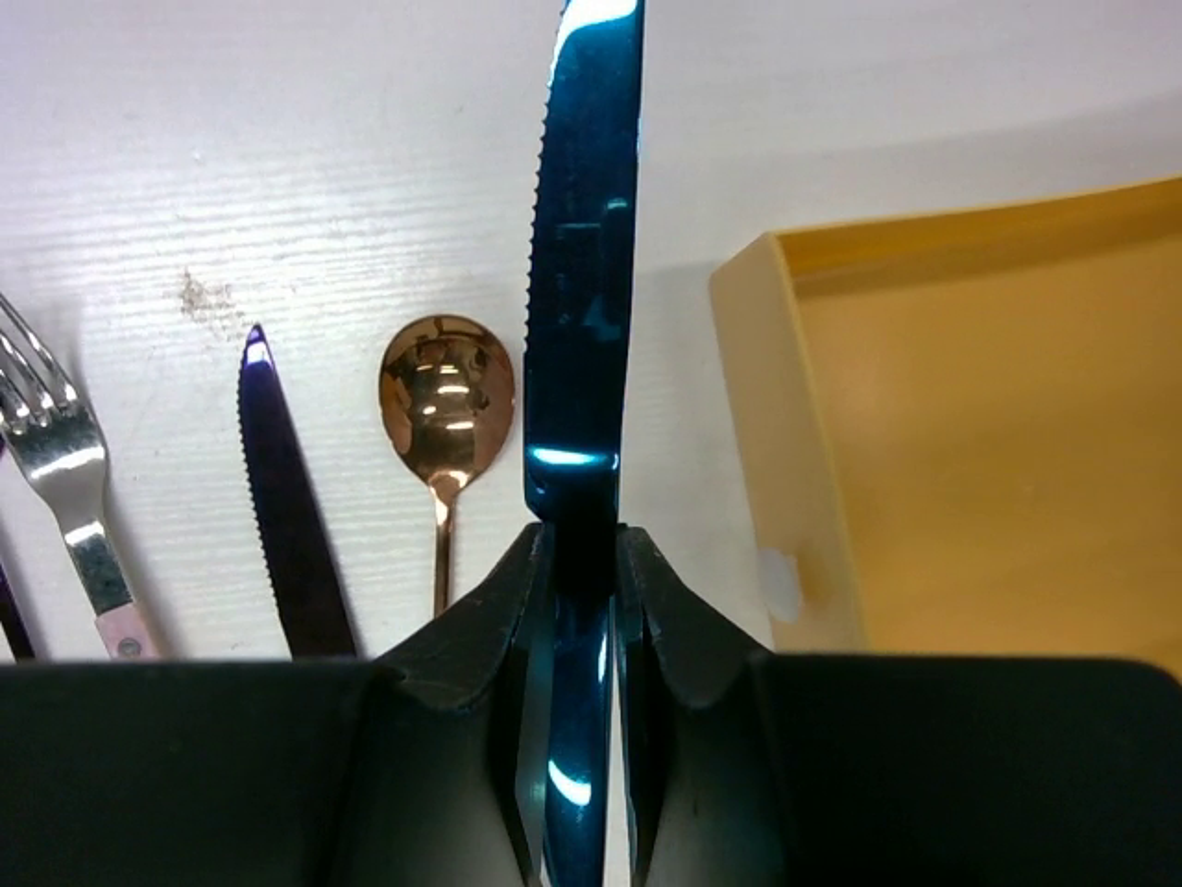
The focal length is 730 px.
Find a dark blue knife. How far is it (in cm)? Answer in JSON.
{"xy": [584, 217], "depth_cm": 13.0}
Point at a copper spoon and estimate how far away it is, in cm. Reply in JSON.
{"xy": [446, 383], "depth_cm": 19.9}
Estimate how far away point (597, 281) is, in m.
0.132
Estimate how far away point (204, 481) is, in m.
0.218
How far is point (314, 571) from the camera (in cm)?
22.3
